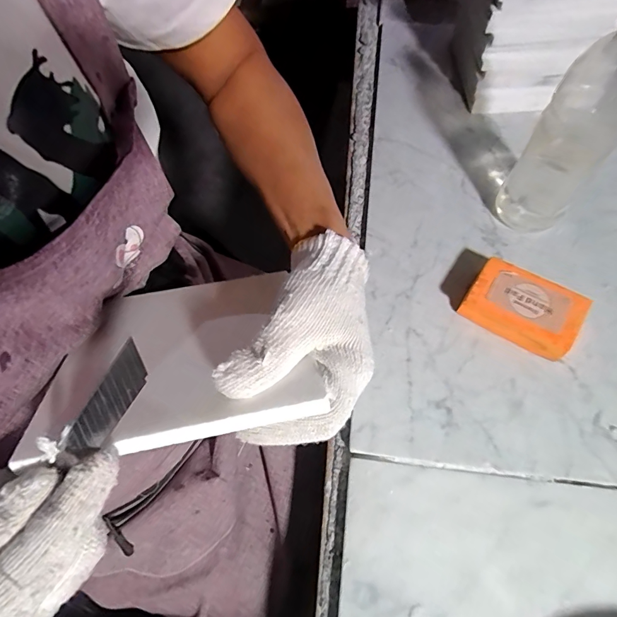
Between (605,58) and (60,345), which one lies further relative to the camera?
(605,58)

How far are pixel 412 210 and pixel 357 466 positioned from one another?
0.272 m

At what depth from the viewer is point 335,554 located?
0.306 m

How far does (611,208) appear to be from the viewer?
0.415 metres

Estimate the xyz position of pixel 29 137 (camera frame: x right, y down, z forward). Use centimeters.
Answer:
(-10.2, -6.2, 14.2)

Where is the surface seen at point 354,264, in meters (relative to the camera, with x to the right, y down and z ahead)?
(0.029, -0.028, 0.246)

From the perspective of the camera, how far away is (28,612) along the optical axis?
0.157 meters

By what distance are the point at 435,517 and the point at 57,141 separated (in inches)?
13.17

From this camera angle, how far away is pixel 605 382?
13.24 inches

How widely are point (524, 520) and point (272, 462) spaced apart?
0.714 ft

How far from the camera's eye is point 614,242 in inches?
15.74

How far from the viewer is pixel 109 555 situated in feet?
1.089

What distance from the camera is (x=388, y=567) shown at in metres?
0.289

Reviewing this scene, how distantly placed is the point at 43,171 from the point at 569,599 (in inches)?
15.92

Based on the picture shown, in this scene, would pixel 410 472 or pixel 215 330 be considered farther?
pixel 410 472

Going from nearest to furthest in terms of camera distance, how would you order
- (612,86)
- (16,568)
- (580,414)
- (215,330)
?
(16,568), (215,330), (612,86), (580,414)

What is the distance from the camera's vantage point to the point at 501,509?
301 millimetres

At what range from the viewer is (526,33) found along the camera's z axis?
415 millimetres

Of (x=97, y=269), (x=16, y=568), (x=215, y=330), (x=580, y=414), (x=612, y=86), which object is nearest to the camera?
(x=16, y=568)

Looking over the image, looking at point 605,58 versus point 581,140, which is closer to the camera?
point 605,58

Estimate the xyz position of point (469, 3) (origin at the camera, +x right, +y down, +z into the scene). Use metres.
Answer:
(0.196, -0.373, 0.476)

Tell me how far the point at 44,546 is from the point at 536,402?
13.73 inches

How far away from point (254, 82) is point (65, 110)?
173 mm
